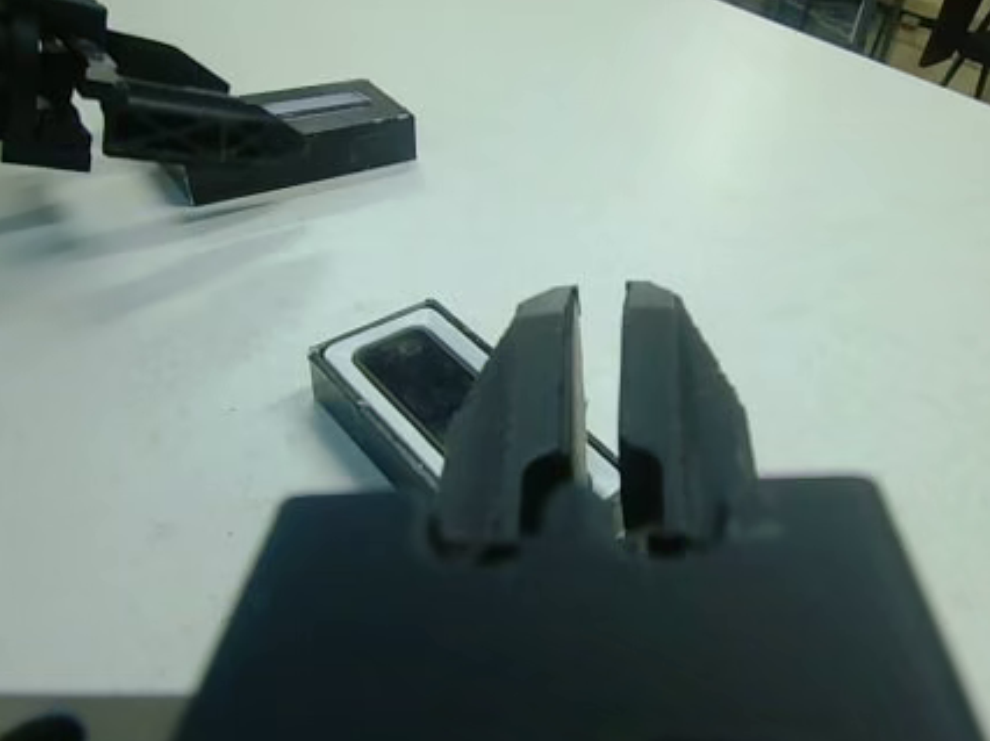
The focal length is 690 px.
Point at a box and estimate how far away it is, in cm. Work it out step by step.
Position in the image: (349, 386)
Opposite edges: (353, 440), (471, 332)
Apparent span = √((471 − 353)² + (440 − 332)²) = 160 px
Physical span ≈ 5.1 cm
Depth = focal length × physical span / apparent span = 690 × 5.1 / 160 = 22.0 cm
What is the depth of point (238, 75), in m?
0.422
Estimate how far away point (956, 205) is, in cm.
41.6
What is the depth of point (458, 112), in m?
0.420
